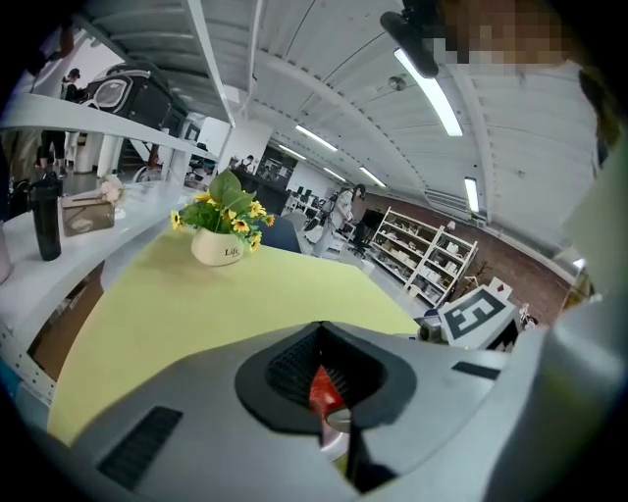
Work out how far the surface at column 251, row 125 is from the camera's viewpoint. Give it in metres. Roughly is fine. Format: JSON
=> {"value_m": 3.75}
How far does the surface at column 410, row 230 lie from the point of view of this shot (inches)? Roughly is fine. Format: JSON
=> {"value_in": 159}
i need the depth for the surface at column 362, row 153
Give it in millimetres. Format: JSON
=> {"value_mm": 3632}
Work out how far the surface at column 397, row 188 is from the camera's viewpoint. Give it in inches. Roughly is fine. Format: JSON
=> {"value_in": 176}
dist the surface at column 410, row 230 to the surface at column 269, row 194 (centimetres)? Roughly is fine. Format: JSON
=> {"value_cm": 444}
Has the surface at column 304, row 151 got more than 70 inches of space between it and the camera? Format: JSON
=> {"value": true}
